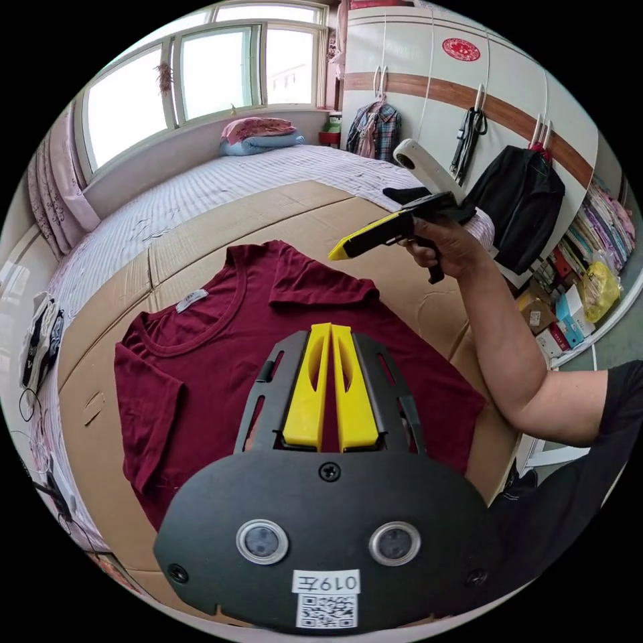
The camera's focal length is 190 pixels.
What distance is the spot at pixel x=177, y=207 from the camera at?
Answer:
Somewhere near 1.071 meters.
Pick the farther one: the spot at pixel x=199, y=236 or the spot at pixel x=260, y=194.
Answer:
The spot at pixel x=260, y=194 is farther.
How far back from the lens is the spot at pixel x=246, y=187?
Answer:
Its depth is about 1.160 meters.
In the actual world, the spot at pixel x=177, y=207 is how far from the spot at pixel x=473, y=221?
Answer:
Around 2.324 meters.
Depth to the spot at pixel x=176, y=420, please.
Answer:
I'd estimate 0.336 meters.
